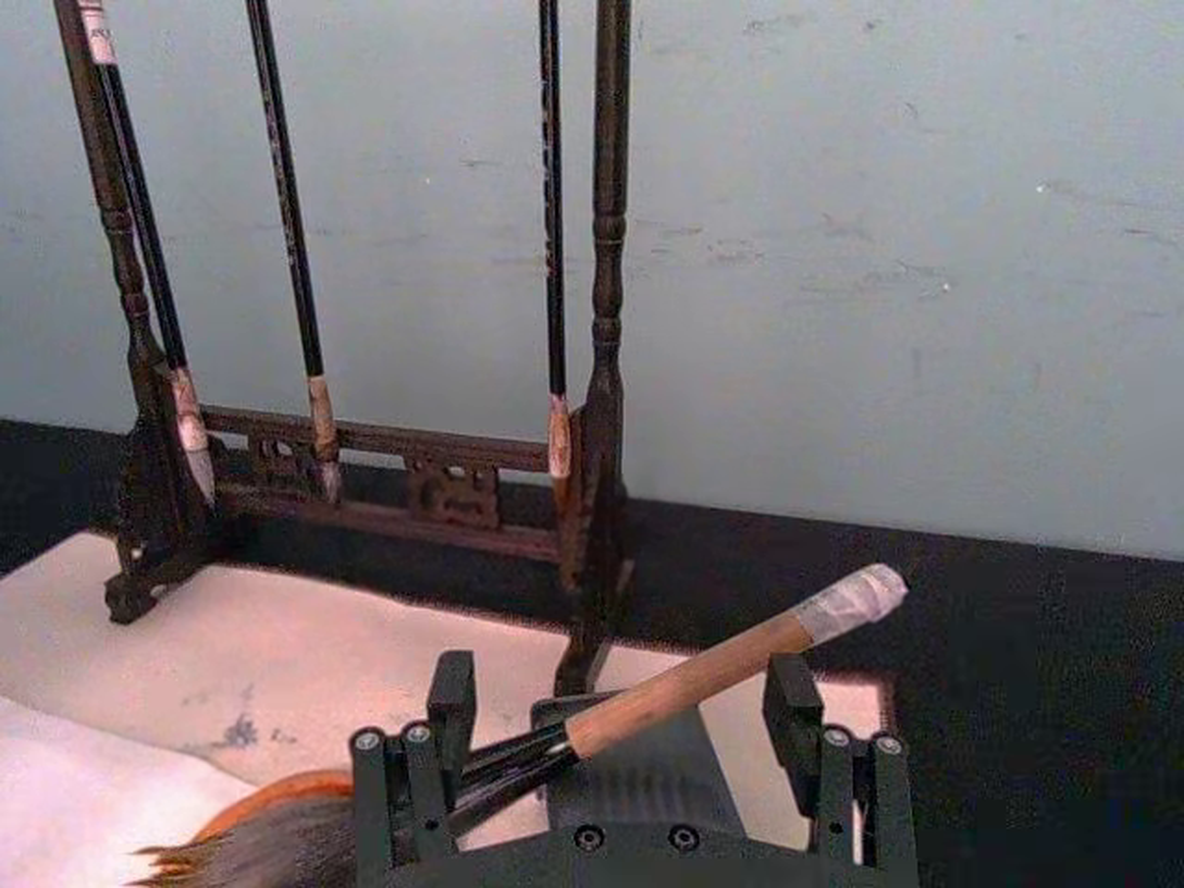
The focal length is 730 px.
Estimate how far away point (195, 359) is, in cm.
58.5
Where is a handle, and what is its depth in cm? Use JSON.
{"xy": [874, 591], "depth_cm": 22.5}
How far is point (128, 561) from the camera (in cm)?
39.0
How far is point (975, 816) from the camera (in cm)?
27.2
